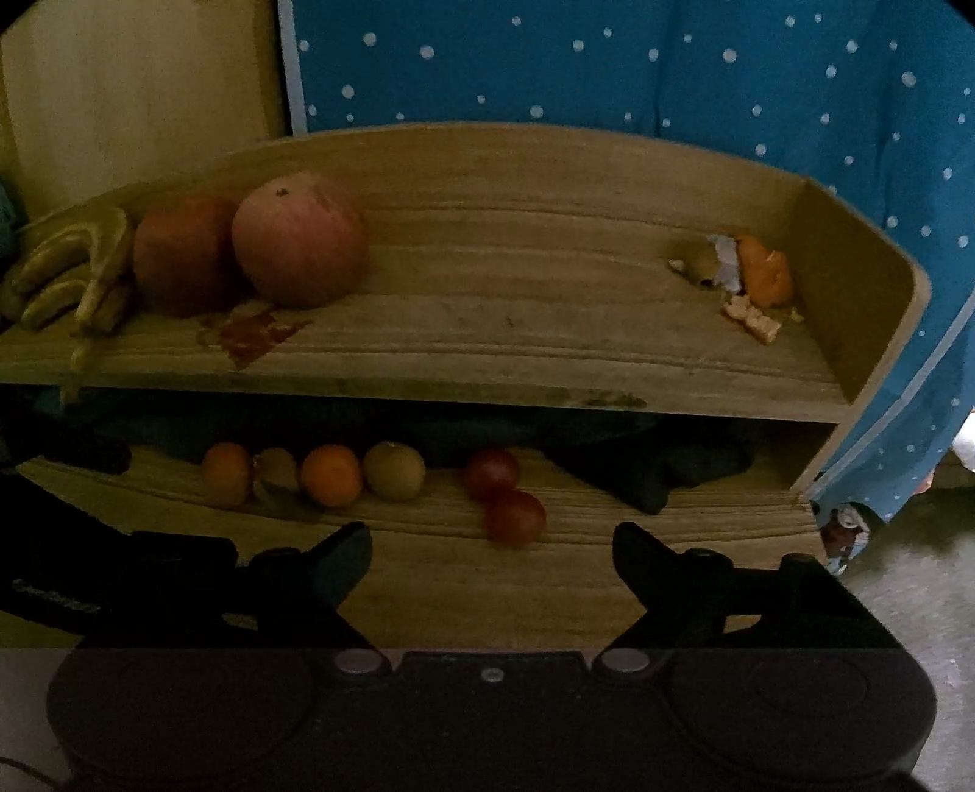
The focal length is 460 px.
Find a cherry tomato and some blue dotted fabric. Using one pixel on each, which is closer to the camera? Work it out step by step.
Cherry tomato: at (516, 515), depth ≈ 18.7 cm
Blue dotted fabric: at (753, 83), depth ≈ 15.6 cm
Depths: 15.6 < 18.7
Closer: blue dotted fabric
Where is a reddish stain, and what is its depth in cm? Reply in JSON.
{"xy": [245, 339], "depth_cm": 18.6}
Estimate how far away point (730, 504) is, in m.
0.205
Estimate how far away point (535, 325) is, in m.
0.190
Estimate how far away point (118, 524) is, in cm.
18.9
